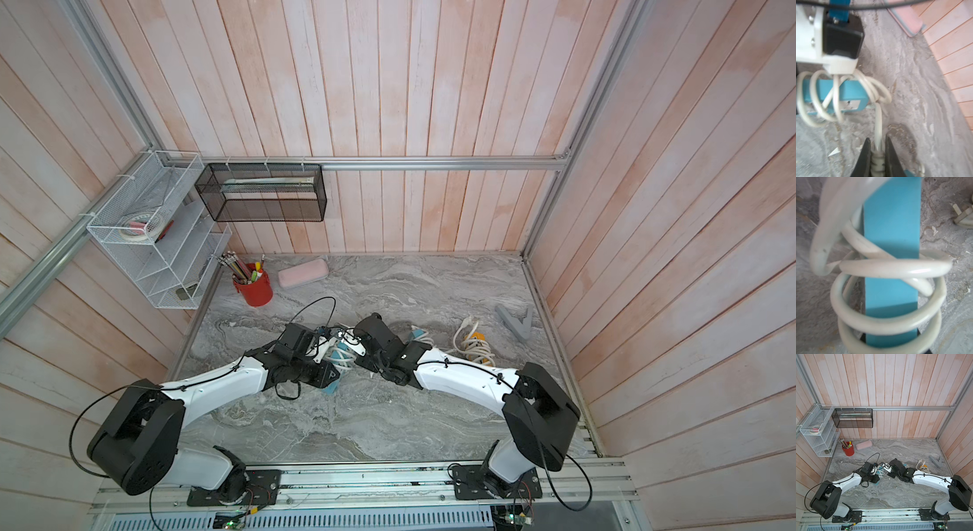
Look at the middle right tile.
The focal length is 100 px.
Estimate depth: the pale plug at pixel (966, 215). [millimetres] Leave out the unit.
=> 139
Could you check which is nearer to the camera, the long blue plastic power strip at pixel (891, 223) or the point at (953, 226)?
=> long blue plastic power strip at pixel (891, 223)
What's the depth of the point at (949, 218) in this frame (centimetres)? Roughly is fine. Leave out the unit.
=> 16
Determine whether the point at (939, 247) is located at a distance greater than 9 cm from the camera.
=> Yep.
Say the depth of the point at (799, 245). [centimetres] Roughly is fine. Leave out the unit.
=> 10
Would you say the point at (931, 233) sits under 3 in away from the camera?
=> Nope.
